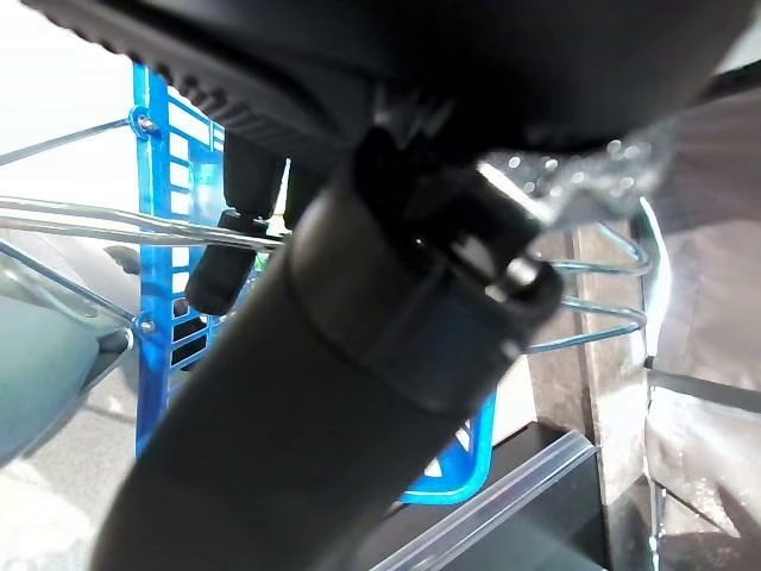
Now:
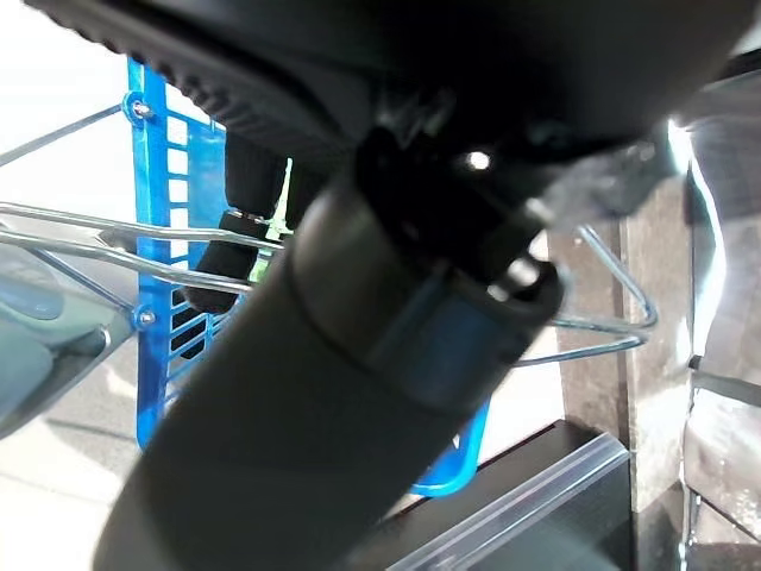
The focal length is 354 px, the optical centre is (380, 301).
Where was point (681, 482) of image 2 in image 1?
[647, 476]
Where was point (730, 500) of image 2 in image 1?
[690, 489]
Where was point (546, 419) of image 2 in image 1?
[520, 421]
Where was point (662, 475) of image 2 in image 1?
[628, 469]
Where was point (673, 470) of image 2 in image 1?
[637, 464]
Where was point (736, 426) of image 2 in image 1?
[690, 419]
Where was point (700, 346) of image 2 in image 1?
[653, 347]
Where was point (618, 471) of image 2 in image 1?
[586, 466]
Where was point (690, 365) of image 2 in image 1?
[645, 365]
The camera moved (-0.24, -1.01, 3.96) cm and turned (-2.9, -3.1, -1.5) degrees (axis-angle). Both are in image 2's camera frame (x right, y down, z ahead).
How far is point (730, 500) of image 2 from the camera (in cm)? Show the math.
In image 1: (690, 489)
Lens distortion: too large to triangulate
Estimated depth ~ 62.6 cm
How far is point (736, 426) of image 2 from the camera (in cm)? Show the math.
In image 1: (690, 419)
Lens distortion: too large to triangulate
Estimated depth ~ 60.6 cm
